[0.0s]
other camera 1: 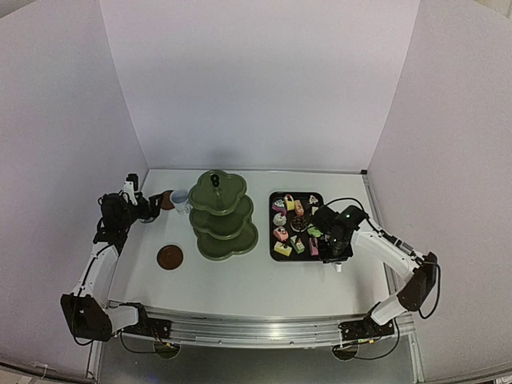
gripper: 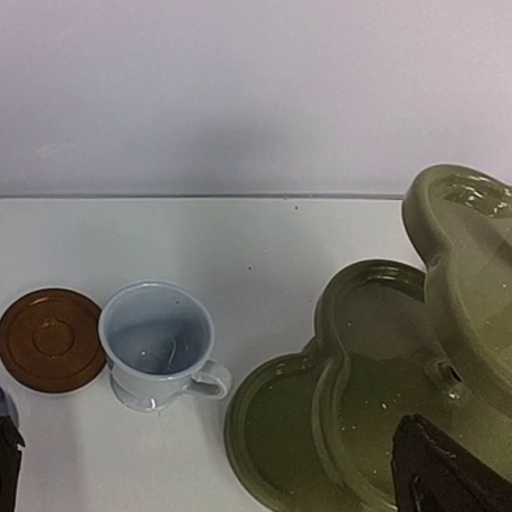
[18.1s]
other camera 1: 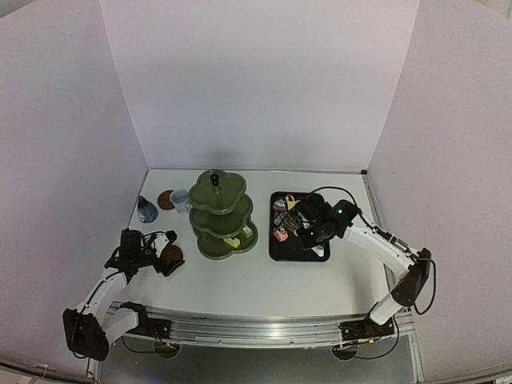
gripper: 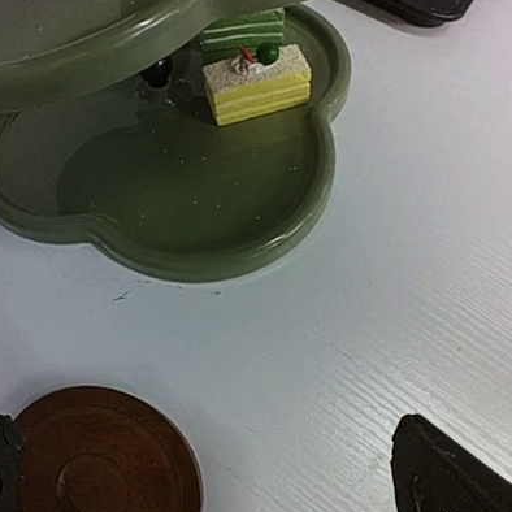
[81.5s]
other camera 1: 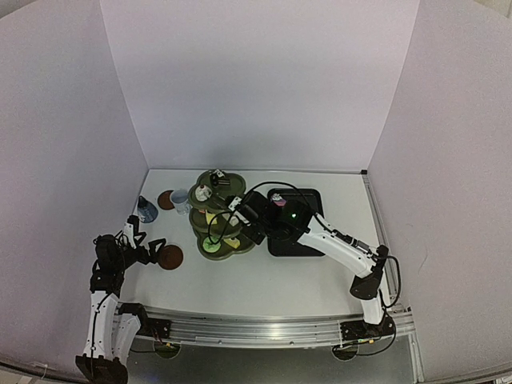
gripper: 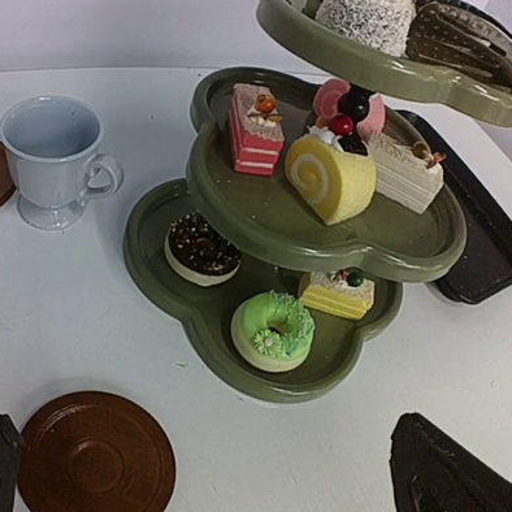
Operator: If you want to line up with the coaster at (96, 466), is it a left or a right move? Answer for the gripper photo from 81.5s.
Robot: left
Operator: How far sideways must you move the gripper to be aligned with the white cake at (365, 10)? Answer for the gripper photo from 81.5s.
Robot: right 79 millimetres
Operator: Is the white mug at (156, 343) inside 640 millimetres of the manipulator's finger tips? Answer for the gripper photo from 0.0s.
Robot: yes
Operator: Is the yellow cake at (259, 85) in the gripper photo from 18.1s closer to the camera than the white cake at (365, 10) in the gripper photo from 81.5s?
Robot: no
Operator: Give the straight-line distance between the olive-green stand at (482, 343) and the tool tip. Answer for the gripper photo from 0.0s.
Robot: 131 millimetres
